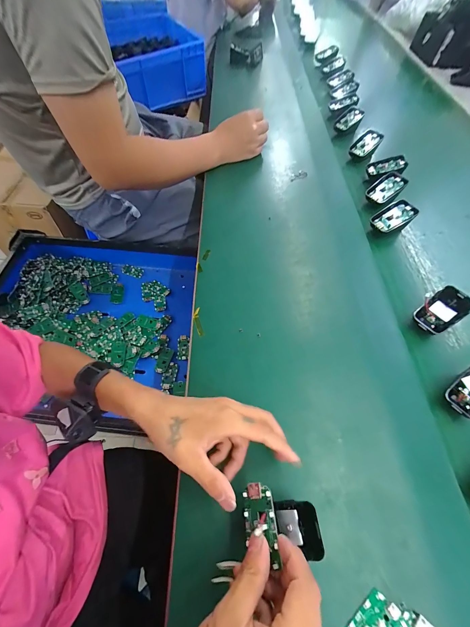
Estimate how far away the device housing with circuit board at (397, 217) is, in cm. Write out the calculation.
Endpoints: (375, 231), (413, 205)
True size ≈ 8.1 cm
Size in pixels = √((413 − 375)² + (231 − 205)²) = 46 px
Focal length ≈ 260 px
Distance = focal length × true size / size in pixels = 260 × 8.1 / 46 = 45.8 cm
